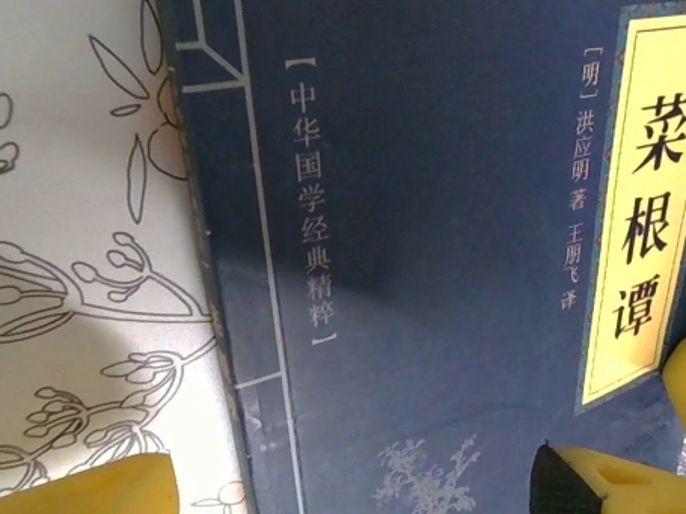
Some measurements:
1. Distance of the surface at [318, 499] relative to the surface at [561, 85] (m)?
0.093
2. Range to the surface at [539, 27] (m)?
0.103
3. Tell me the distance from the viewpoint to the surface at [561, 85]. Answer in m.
0.110
